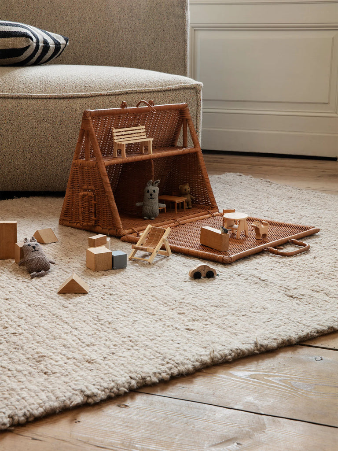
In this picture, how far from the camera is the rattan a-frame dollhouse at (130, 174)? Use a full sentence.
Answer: Relative to the camera, the rattan a-frame dollhouse at (130, 174) sits at a depth of 2.52 metres.
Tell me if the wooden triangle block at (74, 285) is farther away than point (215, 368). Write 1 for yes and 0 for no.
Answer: 1
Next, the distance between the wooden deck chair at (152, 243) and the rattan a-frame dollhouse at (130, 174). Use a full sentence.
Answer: From the wooden deck chair at (152, 243) to the rattan a-frame dollhouse at (130, 174) it is 0.40 metres.
